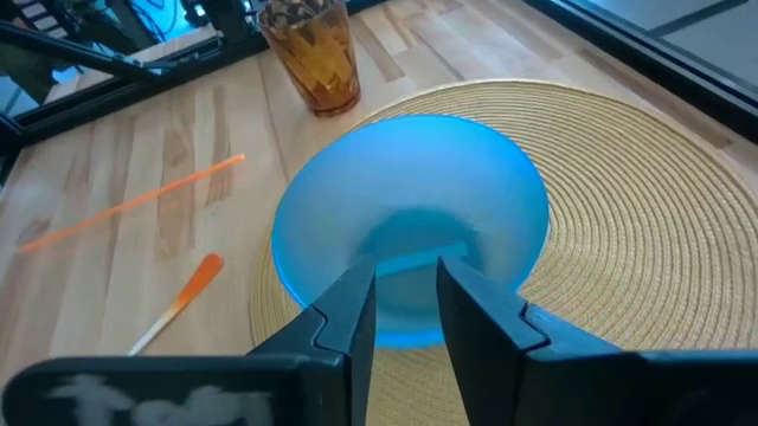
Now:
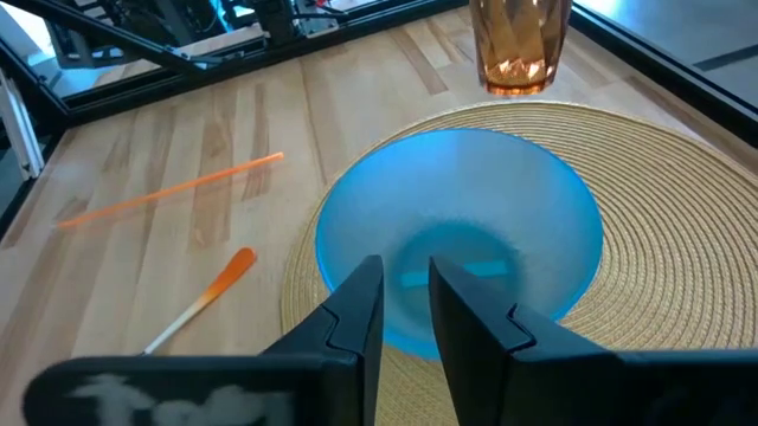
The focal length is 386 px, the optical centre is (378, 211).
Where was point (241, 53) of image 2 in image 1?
[195, 55]
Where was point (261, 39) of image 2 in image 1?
[215, 39]
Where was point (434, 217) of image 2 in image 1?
[395, 205]
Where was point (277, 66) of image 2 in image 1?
[235, 66]
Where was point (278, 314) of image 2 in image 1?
[248, 318]
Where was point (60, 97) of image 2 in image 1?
[12, 116]
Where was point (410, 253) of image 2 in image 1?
[374, 244]
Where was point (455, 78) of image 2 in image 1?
[411, 63]
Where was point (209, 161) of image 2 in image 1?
[170, 170]
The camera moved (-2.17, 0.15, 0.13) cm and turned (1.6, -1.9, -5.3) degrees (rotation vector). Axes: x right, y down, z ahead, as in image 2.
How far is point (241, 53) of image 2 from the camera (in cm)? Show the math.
Same point in image 1: (195, 55)
Lens distortion: small
With the camera's turn undone = (195, 55) rotated by (-1.6, 1.9, 5.3) degrees = (227, 54)
Disparity in x = 227 − 241 = -14 px
Pixels from centre = 227 − 378 = -151 px
Depth = (focal length × move right − pixels from centre × move ahead) / disparity = (386 × (-2.17) − (-151) × 0.13) / (-14) = (-837.62 − (-19.63)) / (-14) = -817.99 / (-14) = 58.4 cm
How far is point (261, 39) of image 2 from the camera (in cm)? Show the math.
Same point in image 1: (215, 39)
Lens distortion: small
With the camera's turn undone = (215, 39) rotated by (-1.6, 1.9, 5.3) degrees = (247, 40)
Disparity in x = 247 − 261 = -14 px
Pixels from centre = 247 − 378 = -131 px
Depth = (focal length × move right − pixels from centre × move ahead) / disparity = (386 × (-2.17) − (-131) × 0.13) / (-14) = (-837.62 − (-17.03)) / (-14) = -820.59 / (-14) = 58.6 cm
